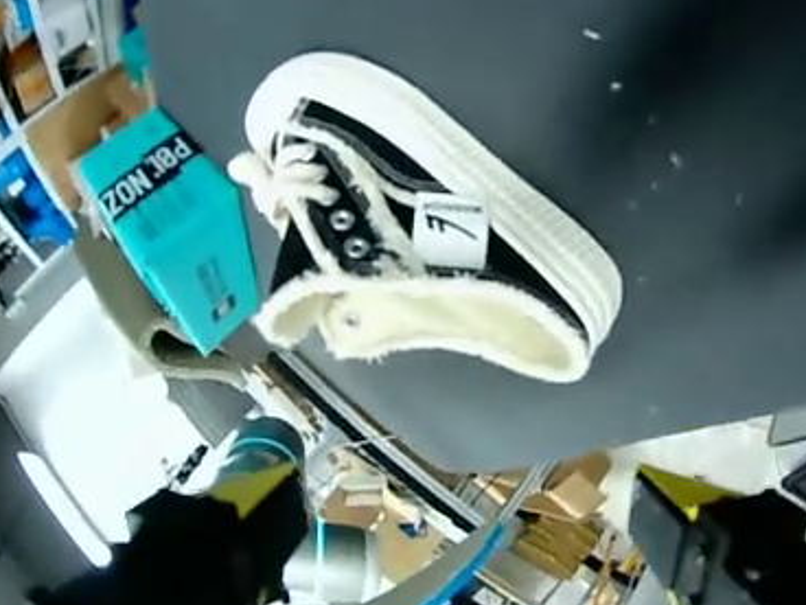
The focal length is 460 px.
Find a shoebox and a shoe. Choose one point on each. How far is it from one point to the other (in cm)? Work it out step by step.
Shoebox: at (156, 191), depth: about 45.5 cm
Shoe: at (419, 246), depth: about 20.6 cm
Gap in the image plane: about 36.4 cm
Depth gap = 45.5 - 20.6 = 24.9 cm
Total distance = sqrt(gap in the image plane^2 + depth gap^2) = sqrt(36.4^2 + 24.9^2) = 44.1 cm
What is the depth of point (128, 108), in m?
1.444
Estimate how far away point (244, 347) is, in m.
1.867
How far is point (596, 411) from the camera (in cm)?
33.6
